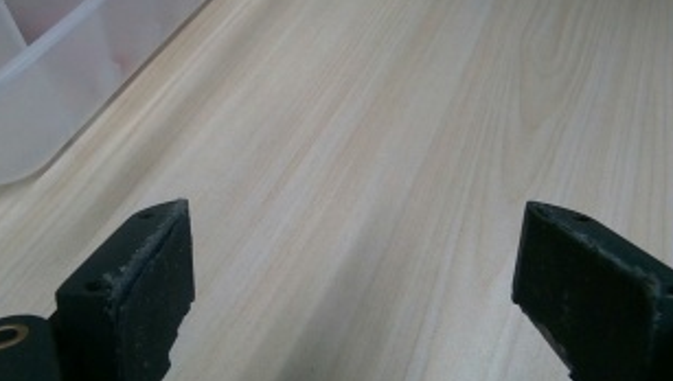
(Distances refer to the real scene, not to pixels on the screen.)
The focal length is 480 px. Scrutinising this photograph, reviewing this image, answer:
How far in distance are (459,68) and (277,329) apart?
0.490 feet

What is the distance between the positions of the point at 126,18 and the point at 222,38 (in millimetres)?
59

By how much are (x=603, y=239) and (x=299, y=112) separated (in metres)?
0.135

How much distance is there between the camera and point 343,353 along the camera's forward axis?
14.7 cm

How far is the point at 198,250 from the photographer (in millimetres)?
156

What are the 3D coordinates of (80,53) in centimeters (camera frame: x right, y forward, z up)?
(-7.7, 14.0, 4.1)

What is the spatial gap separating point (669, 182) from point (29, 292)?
0.252 metres

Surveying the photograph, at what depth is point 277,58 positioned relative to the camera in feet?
0.686

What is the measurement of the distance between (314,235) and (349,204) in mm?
19

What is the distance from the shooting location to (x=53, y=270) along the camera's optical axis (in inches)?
5.63

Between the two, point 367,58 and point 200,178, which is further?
point 367,58

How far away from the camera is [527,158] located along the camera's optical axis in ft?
0.674

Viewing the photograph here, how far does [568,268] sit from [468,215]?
0.103 m

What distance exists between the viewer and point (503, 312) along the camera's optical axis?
0.543 ft

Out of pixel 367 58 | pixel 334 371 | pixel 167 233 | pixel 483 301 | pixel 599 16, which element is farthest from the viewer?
pixel 599 16

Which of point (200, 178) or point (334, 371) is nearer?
point (334, 371)

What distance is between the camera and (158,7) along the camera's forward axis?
0.562ft

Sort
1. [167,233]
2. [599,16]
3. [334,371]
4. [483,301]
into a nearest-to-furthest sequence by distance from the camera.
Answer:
[167,233] → [334,371] → [483,301] → [599,16]

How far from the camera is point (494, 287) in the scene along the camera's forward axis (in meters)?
0.170

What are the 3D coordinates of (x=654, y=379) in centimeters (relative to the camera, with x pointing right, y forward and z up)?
(4.4, 6.7, -2.6)

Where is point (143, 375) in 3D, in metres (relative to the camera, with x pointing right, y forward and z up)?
(-0.030, 0.071, -0.028)

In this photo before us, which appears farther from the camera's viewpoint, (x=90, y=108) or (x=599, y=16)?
(x=599, y=16)

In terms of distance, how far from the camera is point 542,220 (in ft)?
0.286
